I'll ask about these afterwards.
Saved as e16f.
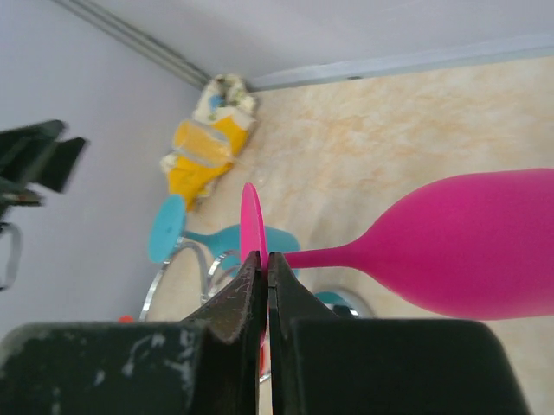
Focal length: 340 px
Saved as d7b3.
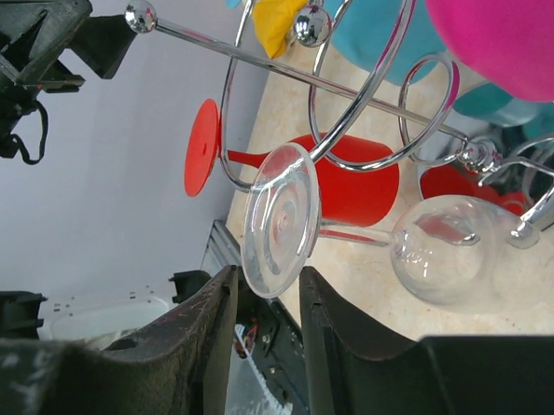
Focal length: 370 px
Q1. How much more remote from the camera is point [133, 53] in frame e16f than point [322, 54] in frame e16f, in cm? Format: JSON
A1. {"value_cm": 19.9}

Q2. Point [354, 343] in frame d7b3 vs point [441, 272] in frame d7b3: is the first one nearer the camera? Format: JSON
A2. {"value": true}

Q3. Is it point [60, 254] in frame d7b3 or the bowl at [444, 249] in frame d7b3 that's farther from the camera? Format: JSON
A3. {"value": "point [60, 254] in frame d7b3"}

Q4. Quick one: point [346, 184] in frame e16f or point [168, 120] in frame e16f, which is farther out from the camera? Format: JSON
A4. {"value": "point [168, 120] in frame e16f"}

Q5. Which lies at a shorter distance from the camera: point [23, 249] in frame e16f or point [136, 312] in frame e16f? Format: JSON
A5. {"value": "point [23, 249] in frame e16f"}

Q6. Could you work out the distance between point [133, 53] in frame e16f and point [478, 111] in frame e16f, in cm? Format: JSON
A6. {"value_cm": 74.4}

